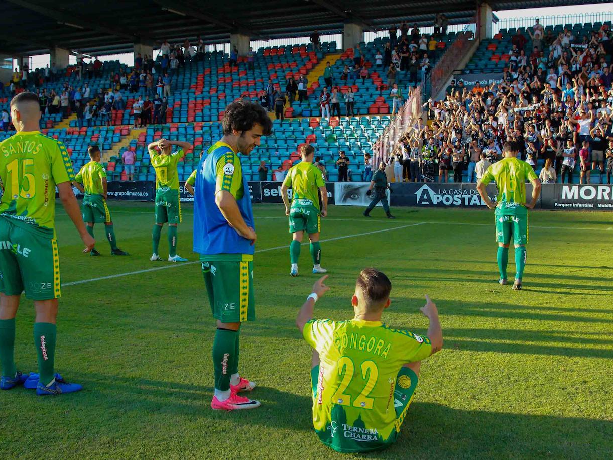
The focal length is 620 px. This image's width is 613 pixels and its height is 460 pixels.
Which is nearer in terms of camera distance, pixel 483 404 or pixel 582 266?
pixel 483 404

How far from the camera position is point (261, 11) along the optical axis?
35517mm

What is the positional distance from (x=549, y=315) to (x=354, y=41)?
3185cm

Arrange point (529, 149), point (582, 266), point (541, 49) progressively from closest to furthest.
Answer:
point (582, 266), point (529, 149), point (541, 49)

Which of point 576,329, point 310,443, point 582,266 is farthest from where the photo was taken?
point 582,266

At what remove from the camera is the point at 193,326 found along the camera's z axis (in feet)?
21.0

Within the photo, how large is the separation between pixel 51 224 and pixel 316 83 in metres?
30.3

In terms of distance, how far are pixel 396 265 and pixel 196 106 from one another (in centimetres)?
2675

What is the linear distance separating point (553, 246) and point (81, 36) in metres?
38.5

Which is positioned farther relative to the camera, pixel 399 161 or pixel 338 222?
pixel 399 161

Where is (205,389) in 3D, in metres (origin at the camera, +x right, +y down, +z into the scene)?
(-0.75, 1.19, 4.61)

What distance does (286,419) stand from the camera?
407 centimetres

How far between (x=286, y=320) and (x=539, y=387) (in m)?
2.82

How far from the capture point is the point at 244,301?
4.18m

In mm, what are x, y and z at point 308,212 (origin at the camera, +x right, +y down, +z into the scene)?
(24, -269, 9587)

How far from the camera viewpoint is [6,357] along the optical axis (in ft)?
15.1

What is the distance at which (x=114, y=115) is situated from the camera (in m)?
36.9

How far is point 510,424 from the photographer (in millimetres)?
3908

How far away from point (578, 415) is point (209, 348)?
3.14 metres

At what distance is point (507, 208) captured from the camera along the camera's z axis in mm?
8253

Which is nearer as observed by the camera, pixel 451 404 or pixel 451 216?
pixel 451 404

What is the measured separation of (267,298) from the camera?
7.76 m

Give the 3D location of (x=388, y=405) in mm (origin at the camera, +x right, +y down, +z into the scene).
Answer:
(474, 1007, 3545)
